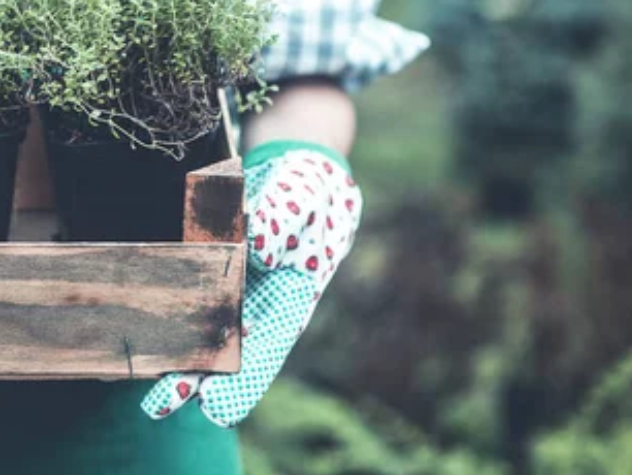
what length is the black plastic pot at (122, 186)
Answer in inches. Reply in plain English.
3.9 inches or so.
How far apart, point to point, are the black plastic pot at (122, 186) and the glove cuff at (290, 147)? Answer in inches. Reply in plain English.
Somewhere around 6.6 inches.
